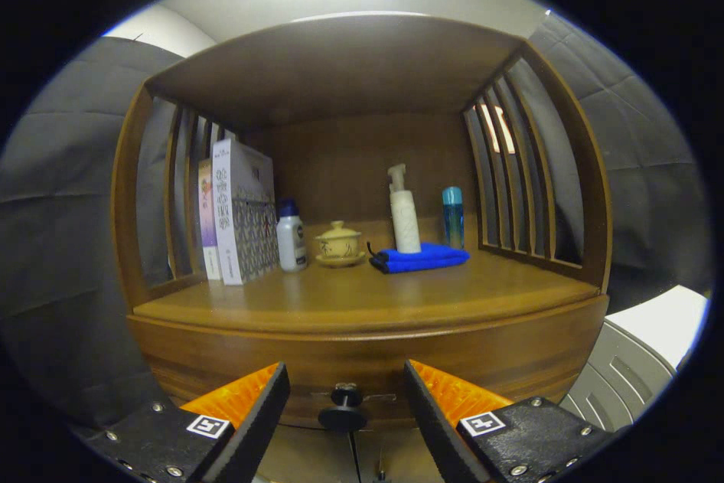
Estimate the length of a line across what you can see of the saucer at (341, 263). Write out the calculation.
Real size ≈ 7.1 cm
Edge pixels: (318, 262), (361, 258)
Size in pixels = √((361 − 318)² + (262 − 258)²) = 43 px
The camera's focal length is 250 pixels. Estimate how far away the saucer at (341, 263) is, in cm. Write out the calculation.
Distance = focal length × real size ÷ size in pixels = 250 × 7.1 ÷ 43 = 41.3 cm
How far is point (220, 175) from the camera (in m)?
0.315
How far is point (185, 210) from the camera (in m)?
0.345
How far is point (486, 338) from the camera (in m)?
0.170
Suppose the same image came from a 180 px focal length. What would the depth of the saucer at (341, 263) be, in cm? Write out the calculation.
Distance = focal length × real size ÷ size in pixels = 180 × 7.1 ÷ 43 = 29.7 cm
